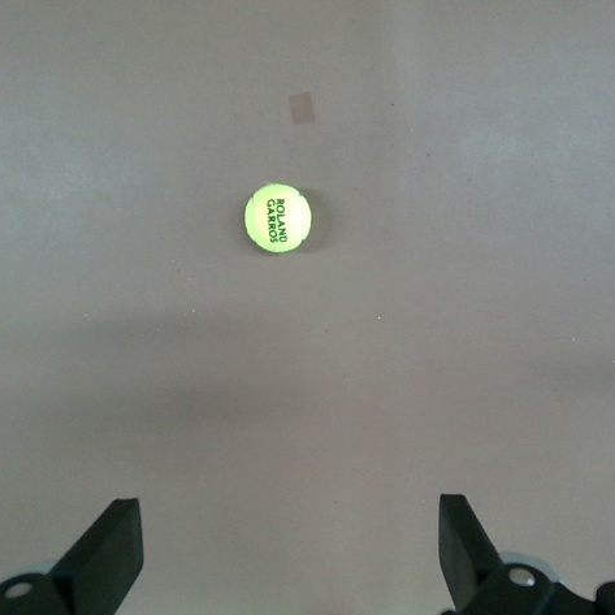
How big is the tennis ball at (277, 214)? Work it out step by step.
Real size ≈ 6.7 cm
Opposite edges: (277, 183), (277, 251)
Size in the image = 251 - 183 = 68 px
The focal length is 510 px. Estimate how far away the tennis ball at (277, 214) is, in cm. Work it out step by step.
Distance = focal length · real size / size in the image = 510 · 6.7 / 68 = 50.2 cm
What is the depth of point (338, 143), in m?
0.535
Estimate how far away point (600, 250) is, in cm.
54.8
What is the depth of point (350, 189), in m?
0.544
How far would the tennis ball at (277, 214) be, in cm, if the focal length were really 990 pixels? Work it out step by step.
Distance = focal length · real size / size in the image = 990 · 6.7 / 68 = 97.5 cm
